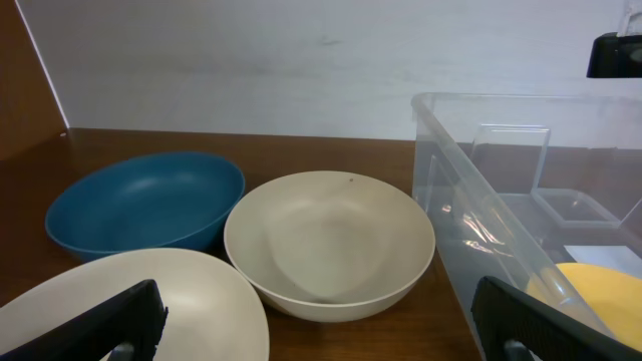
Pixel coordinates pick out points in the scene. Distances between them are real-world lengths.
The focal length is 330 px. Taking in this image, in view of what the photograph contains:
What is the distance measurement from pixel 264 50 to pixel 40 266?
432mm

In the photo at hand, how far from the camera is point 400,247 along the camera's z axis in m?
0.336

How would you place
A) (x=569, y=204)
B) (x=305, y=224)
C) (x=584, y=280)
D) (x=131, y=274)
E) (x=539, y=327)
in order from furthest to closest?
(x=569, y=204), (x=305, y=224), (x=131, y=274), (x=584, y=280), (x=539, y=327)

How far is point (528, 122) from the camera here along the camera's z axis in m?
0.414

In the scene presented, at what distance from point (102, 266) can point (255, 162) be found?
0.294m

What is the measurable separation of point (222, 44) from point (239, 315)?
0.474m

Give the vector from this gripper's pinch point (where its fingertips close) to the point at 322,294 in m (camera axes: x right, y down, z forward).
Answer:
(0.001, 0.072, 0.211)

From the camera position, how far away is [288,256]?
0.348 metres

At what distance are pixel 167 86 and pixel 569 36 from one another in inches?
27.33

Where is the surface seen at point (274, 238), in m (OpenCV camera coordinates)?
(-0.054, 0.064, 0.367)

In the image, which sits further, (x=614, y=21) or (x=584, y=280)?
(x=614, y=21)

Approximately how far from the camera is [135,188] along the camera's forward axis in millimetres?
434

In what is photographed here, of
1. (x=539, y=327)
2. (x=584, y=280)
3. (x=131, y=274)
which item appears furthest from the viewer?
(x=131, y=274)

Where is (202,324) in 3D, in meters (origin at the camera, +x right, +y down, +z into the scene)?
(-0.099, 0.118, 0.267)

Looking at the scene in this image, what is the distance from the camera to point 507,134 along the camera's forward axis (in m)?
0.423

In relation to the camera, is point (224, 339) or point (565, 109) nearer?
point (224, 339)

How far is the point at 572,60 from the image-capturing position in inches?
21.08

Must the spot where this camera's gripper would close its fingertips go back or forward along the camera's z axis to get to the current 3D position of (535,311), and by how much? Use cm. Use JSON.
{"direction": "back", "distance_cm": 2.5}

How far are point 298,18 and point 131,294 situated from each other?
0.539m

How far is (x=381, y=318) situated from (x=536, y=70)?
1.673 ft

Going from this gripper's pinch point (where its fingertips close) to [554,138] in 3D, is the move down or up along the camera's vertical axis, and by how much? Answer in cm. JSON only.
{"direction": "up", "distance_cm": 8.9}

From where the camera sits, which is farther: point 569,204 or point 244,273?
point 569,204

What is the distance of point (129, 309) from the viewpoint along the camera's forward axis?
7.9 cm

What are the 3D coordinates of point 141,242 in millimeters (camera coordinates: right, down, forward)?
(-203, 68, 364)

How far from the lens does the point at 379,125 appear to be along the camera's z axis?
617 mm

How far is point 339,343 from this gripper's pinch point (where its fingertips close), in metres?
0.198

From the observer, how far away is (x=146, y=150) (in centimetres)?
57.0
